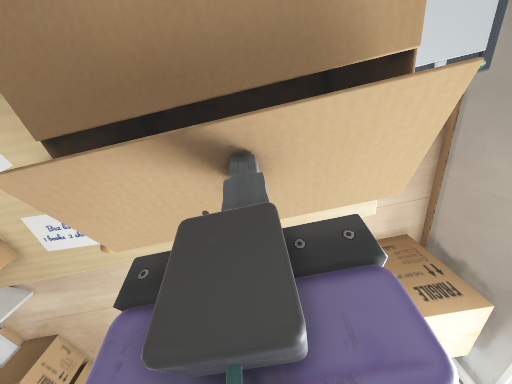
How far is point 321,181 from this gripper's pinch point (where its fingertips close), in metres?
0.08

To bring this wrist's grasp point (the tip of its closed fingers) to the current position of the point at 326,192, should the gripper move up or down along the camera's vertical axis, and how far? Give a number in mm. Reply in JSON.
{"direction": "down", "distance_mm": 20}

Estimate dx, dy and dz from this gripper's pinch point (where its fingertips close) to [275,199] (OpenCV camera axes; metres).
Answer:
(0.029, 0.027, 0.037)

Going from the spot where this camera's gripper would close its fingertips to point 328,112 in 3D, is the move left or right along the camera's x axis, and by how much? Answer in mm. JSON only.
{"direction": "right", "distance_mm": 59}

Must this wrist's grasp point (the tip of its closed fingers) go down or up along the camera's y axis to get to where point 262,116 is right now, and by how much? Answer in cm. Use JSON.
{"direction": "up", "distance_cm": 3.2}

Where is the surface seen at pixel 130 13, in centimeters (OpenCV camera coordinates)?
(-9.4, -13.4, 13.9)

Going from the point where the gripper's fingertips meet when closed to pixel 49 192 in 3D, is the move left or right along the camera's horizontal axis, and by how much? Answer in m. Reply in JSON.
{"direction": "left", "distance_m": 0.162}

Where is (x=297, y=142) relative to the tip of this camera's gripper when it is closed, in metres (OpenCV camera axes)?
(0.041, -0.019, -0.012)

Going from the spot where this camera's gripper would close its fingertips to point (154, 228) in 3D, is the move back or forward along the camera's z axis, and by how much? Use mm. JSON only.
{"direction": "forward", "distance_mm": 51}

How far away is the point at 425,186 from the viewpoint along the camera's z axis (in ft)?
4.66

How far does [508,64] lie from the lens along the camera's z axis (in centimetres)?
88.8

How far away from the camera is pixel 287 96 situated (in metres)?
0.34

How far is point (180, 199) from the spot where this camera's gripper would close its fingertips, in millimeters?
72

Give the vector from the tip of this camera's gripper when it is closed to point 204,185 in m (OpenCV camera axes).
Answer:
(-0.038, 0.013, 0.011)

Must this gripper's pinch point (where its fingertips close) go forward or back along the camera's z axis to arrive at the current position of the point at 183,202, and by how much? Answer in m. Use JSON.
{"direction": "forward", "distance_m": 0.024}

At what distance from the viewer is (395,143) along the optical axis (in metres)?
0.16

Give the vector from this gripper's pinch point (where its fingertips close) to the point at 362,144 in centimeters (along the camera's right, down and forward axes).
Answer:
(9.7, -2.0, -0.3)

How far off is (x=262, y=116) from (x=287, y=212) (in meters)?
0.12

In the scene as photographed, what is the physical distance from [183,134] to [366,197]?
0.20m

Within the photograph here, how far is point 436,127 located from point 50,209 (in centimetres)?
33.9
